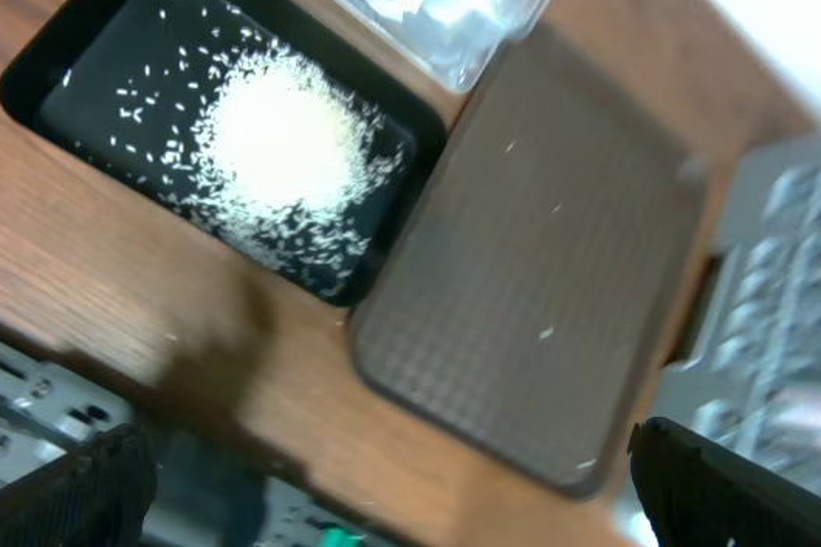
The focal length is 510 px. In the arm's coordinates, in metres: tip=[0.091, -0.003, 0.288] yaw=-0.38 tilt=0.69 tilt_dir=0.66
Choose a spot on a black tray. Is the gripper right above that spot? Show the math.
Black tray: at (104, 36)
Spot straight below the gripper: (228, 360)
Offset right in the image ≈ -0.099 m
Offset up in the image ≈ 0.231 m
Image right, in the arm's axes = (cos(yaw), sin(yaw)) = (cos(-0.38), sin(-0.38)) = (0.929, -0.371)
Image up, in the arm's axes = (-sin(yaw), cos(yaw)) = (0.371, 0.929)
Move = offset right × image right + offset up × image up = -0.099 × (0.929, -0.371) + 0.231 × (0.371, 0.929) = (-0.006, 0.251) m
Target = tip + move = (0.091, -0.003) + (-0.006, 0.251) = (0.085, 0.248) m
Length of the move = √((-0.006)² + 0.251²) = 0.251 m
Lined up (within 0.02 m)? 0.251 ≥ 0.02, so no
